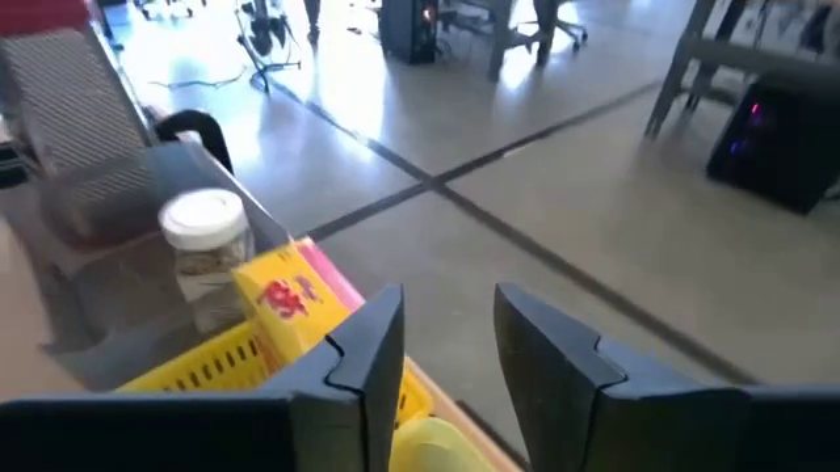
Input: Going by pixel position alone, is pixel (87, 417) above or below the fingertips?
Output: below
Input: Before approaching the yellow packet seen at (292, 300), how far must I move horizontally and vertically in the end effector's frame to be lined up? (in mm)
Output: left by 63 millimetres and down by 33 millimetres
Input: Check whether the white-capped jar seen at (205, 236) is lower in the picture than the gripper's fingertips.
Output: no
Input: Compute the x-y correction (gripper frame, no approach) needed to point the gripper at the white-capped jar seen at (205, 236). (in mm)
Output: left by 130 millimetres and down by 30 millimetres
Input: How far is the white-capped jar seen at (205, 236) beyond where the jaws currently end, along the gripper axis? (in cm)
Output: 12.7 centimetres
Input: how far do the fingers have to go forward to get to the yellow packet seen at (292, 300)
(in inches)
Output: 2.4 inches
